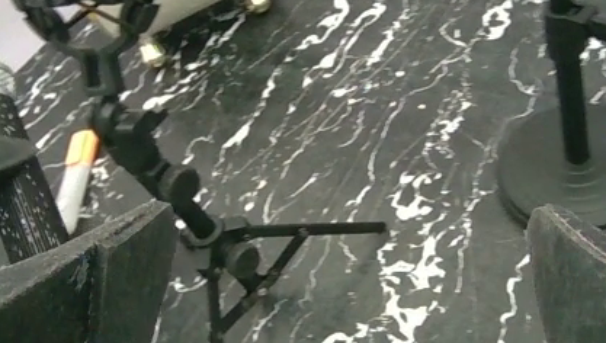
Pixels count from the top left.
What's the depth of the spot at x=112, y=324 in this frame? 12.1 cm
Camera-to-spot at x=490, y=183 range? 44.2 cm
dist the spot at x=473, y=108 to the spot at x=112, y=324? 41.5 cm
